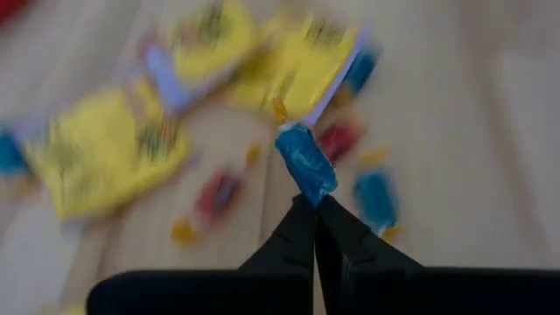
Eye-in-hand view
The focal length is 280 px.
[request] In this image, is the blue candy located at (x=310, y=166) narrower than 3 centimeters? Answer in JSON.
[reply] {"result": true}
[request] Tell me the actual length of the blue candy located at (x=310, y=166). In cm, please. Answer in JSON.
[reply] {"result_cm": 3.1}
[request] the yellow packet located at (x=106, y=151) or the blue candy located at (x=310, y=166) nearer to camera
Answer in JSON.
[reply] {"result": "blue candy"}
